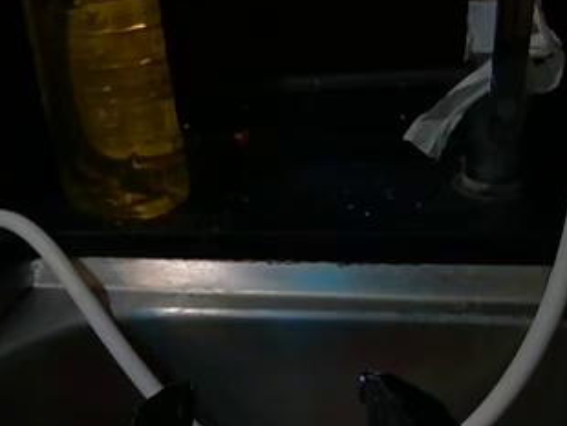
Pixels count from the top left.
how far the spot at pixel (57, 404) from the yellow oil bottle at (114, 48)
A) 328 mm
B) 190 mm
C) 569 mm
D) 110 mm
B

What's the distance between the spot at pixel (61, 293) and the spot at pixel (127, 112)?
A) 105 mm
B) 69 mm
A

The spot at pixel (160, 278) from the spot at pixel (138, 21), distance?
A) 132 mm
B) 32 mm
C) 82 mm
D) 51 mm
A

What's the straight distance from the spot at pixel (77, 355) over to the spot at pixel (405, 233)?
A) 181 mm
B) 368 mm
C) 750 mm
A

For this image, is the spot at pixel (77, 355) less than 200 mm away from the camera?
A) No
B) Yes
A

does the camera sit more than 600 mm from the yellow oil bottle at (114, 48)
A) No
B) Yes
A

For this image, determine the depth of the spot at pixel (160, 278).
A) 241 mm
B) 387 mm
C) 94 mm
D) 151 mm
B

